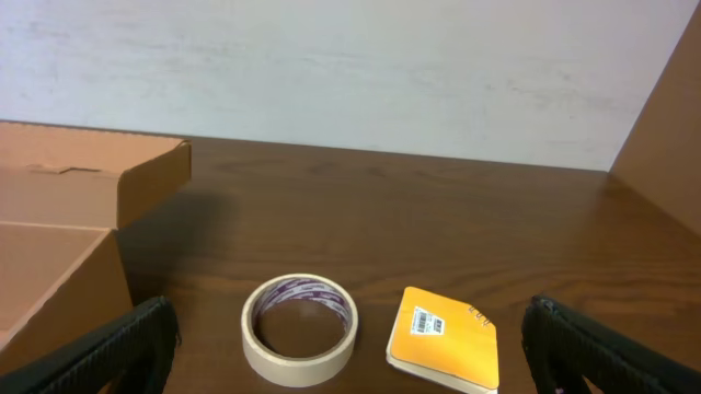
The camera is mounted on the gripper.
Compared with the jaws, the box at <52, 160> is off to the left.
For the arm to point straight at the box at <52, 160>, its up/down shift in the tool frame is 0.03 meters down.
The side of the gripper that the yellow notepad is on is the right.
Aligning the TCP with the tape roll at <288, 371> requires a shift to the left.
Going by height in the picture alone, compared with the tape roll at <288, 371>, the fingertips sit higher.
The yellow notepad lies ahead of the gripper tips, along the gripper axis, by 0.13 meters.
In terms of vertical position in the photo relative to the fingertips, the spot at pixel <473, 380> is further down.
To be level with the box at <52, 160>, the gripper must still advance 0.23 meters.
